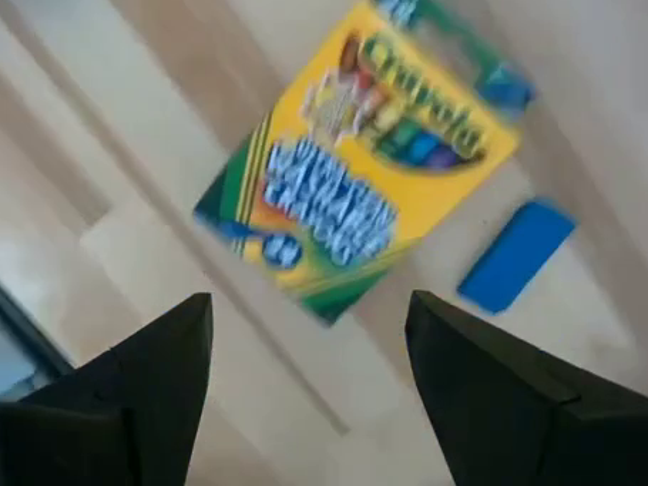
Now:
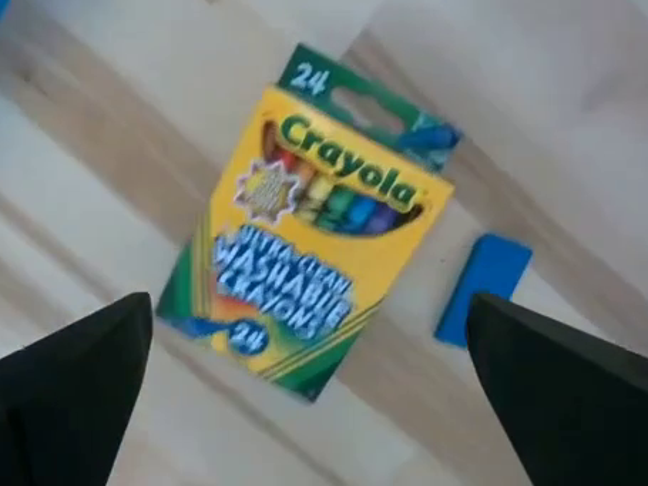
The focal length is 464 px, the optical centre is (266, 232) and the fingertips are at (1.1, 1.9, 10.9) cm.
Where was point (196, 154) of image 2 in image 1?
[264, 64]
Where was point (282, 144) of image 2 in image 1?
[361, 62]
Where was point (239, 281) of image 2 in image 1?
[286, 194]
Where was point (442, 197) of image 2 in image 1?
[503, 150]
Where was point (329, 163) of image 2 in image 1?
[404, 92]
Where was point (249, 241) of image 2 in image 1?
[305, 156]
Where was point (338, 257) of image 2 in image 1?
[388, 189]
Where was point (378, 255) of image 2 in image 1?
[427, 196]
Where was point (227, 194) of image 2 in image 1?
[294, 102]
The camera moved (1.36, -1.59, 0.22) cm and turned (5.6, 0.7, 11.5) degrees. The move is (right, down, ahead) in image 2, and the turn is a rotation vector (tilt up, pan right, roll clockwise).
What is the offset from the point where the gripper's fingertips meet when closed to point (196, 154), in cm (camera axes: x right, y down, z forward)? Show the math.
In image 1: (264, 64)
Lens distortion: small
With the camera's turn undone = (264, 64) rotated by (-5.6, -0.7, -11.5) degrees = (230, 118)
Parallax in y = 118 − 154 = -36 px
Pixels from centre = 118 − 232 = -114 px
Depth = (focal length × move down − pixels from centre × move ahead) ÷ parallax = (464 × (-1.59) − (-114) × 0.22) ÷ (-36) = (-737.76 − (-25.08)) ÷ (-36) = -712.68 ÷ (-36) = 19.8 cm
Right of the camera = (x − centre x) × depth ÷ focal length = (196 − 266) × 19.8 ÷ 464 = -3.0 cm
Down from the camera = (y − centre y) × depth ÷ focal length = (154 − 232) × 19.8 ÷ 464 = -3.3 cm
From the fingertips = (right, down, depth) − fingertips = (-3.0, -3.3, 19.8) − (1.1, 1.9, 10.9) = (-4.1, -5.2, 8.9) cm
If I closed now, would that point be between the fingertips? no
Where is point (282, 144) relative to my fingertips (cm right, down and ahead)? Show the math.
In image 1: (361, 62)
Lens distortion: small
With the camera's turn undone = (361, 62) rotated by (-5.6, -0.7, -11.5) degrees = (322, 98)
Parallax in y = 98 − 144 = -46 px
Pixels from centre = 98 − 232 = -134 px
Depth = (focal length × move down − pixels from centre × move ahead) ÷ parallax = (464 × (-1.59) − (-134) × 0.22) ÷ (-46) = (-737.76 − (-29.48)) ÷ (-46) = -708.28 ÷ (-46) = 15.4 cm
Right of the camera = (x − centre x) × depth ÷ focal length = (282 − 266) × 15.4 ÷ 464 = 0.5 cm
Down from the camera = (y − centre y) × depth ÷ focal length = (144 − 232) × 15.4 ÷ 464 = -2.9 cm
From the fingertips = (right, down, depth) − fingertips = (0.5, -2.9, 15.4) − (1.1, 1.9, 10.9) = (-0.6, -4.8, 4.5) cm
If I closed now, would that point be between the fingertips? no
